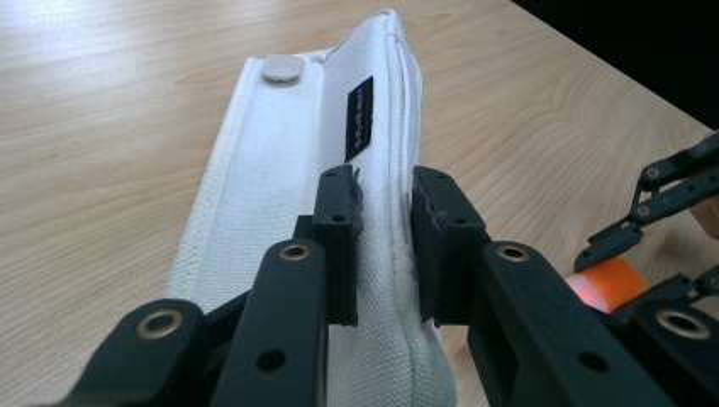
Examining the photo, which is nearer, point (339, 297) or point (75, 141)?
point (339, 297)

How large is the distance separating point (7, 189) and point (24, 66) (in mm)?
92

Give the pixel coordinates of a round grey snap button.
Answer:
[280, 68]

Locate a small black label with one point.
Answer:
[360, 119]

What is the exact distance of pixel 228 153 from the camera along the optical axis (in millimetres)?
209

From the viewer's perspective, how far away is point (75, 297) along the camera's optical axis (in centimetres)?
15.1

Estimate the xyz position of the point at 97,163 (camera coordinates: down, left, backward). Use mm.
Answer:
(-21, 137, -191)

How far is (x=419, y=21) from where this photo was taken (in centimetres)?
39.4

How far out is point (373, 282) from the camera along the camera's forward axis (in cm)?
9.8

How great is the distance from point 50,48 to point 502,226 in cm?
31.1

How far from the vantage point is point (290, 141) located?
0.699 ft

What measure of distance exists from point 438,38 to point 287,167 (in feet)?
0.871

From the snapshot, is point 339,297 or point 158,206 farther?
point 158,206

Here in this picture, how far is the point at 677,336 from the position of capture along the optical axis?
0.056m

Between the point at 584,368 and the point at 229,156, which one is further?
the point at 229,156

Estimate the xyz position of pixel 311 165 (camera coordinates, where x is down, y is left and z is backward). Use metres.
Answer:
(-0.021, 0.027, -0.202)

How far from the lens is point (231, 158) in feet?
0.680

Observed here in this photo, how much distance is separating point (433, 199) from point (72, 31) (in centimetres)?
28.3

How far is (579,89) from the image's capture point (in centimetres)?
40.1
